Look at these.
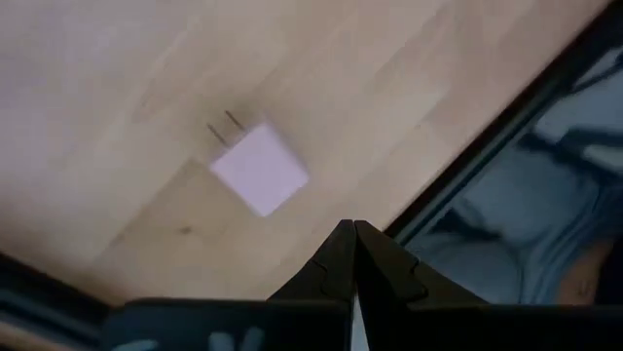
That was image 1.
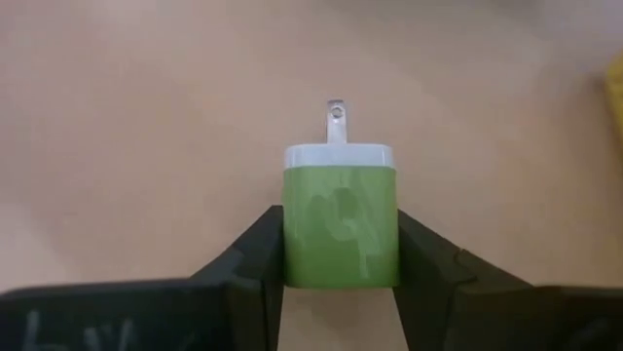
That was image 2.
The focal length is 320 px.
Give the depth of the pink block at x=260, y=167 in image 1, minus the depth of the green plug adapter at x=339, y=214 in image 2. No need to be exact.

3 in

